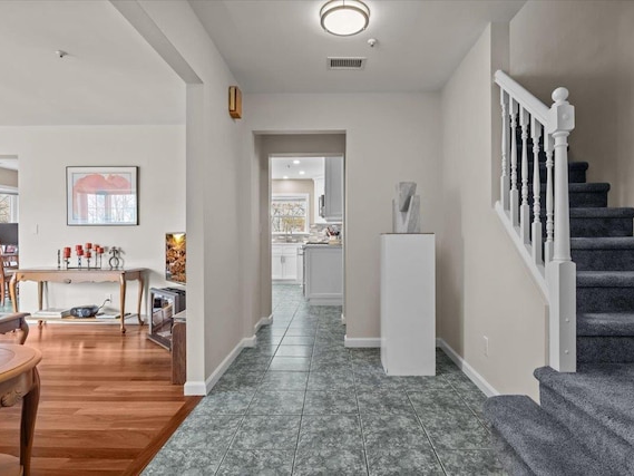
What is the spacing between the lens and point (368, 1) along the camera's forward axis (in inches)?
87.0

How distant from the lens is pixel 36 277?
13.8ft

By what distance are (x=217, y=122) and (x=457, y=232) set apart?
2.24 m

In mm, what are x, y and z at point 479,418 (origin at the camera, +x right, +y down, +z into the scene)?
(988, 1093, 2065)

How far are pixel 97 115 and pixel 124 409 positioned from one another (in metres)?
3.55

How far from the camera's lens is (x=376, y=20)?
7.87 feet

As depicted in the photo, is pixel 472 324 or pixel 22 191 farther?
pixel 22 191

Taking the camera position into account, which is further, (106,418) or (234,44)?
(234,44)

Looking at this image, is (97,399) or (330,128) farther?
(330,128)

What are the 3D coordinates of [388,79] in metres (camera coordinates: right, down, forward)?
(0.68, -1.49, 3.24)

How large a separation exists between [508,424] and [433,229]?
2.28 meters

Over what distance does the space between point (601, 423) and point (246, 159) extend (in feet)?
10.7

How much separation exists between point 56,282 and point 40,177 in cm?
140

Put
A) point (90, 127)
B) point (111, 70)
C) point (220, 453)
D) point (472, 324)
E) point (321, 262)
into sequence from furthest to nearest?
point (321, 262) → point (90, 127) → point (111, 70) → point (472, 324) → point (220, 453)

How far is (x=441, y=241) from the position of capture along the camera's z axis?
3450mm

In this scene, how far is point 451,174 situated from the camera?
3.19 m

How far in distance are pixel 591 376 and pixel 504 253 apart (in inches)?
35.2

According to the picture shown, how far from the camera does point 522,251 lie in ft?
6.29

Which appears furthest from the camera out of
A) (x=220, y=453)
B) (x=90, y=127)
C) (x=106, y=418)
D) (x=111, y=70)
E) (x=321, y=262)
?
(x=321, y=262)

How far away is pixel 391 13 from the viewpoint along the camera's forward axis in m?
2.32

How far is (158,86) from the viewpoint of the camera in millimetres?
3448

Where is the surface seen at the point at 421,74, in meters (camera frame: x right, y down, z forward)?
(0.96, -1.50, 3.14)

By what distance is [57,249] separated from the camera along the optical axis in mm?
4702
